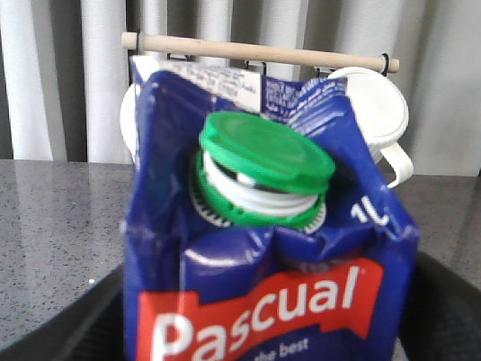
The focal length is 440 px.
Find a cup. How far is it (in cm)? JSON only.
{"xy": [378, 103], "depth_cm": 35.6}
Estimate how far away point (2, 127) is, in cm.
53.5
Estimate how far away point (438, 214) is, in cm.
52.7
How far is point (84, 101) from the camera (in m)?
0.543
